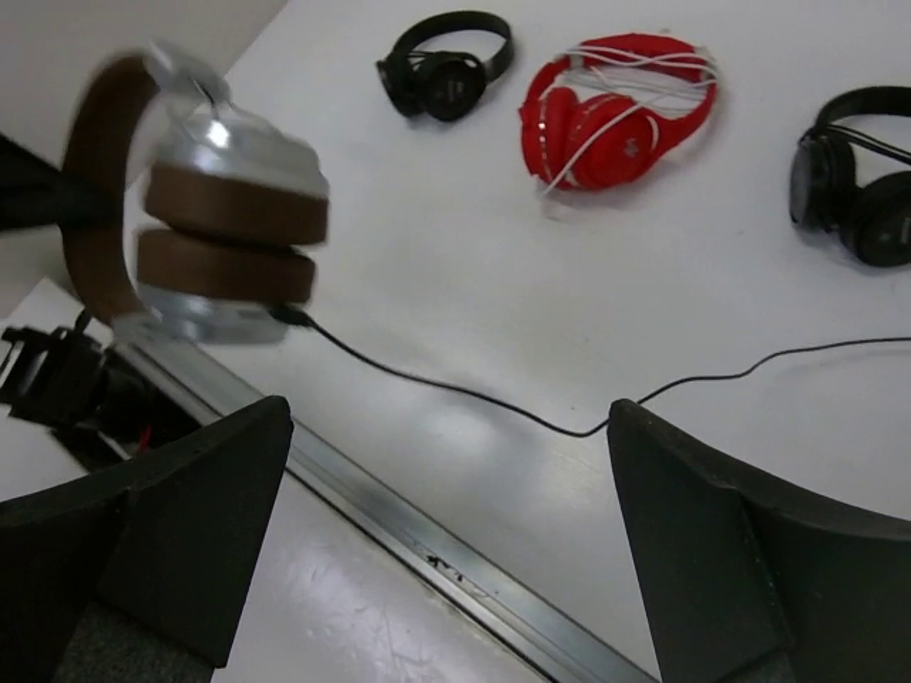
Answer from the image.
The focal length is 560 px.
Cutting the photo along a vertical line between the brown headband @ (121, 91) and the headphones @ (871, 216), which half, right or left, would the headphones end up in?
right
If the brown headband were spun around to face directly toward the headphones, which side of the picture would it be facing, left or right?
right
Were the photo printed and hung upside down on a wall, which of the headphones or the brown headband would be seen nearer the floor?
the brown headband
